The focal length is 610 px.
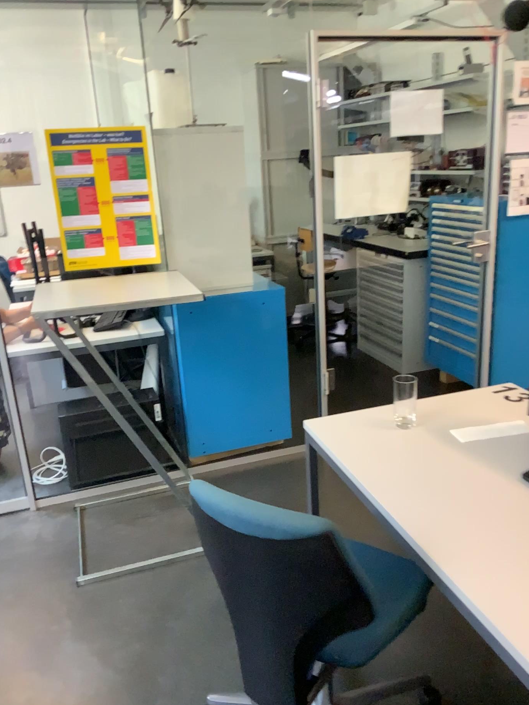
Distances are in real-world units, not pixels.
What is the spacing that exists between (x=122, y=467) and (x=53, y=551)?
60cm

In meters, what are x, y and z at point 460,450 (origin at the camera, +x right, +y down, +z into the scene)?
(0.56, 0.28, 1.75)

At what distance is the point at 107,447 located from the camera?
3.12 metres

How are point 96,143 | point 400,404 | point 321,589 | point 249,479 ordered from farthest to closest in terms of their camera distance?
1. point 249,479
2. point 96,143
3. point 400,404
4. point 321,589

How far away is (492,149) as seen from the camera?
11.1ft

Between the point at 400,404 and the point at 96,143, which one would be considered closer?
the point at 400,404

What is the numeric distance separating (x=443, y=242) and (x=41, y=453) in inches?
108

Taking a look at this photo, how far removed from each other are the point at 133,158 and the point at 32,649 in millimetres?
1982

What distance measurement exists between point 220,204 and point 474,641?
82.8 inches

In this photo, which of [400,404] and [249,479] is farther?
[249,479]

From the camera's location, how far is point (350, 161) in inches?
125

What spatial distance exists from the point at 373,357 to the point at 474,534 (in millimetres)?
3441

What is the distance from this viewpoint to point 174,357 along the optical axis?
3045 mm

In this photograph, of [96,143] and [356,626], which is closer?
[356,626]

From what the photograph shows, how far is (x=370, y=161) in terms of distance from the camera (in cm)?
311

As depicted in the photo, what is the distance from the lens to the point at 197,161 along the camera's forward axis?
2.83 meters

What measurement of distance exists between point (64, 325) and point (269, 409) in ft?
3.80

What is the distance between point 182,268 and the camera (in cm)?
295

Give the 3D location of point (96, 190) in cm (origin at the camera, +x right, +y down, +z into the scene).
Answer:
(-74, -72, 269)

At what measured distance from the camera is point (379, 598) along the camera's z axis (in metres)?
1.57

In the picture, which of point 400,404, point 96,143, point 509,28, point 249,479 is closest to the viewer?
point 400,404

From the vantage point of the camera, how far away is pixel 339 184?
10.5ft

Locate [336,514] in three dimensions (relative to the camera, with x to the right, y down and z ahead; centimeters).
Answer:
(34, 78, 294)
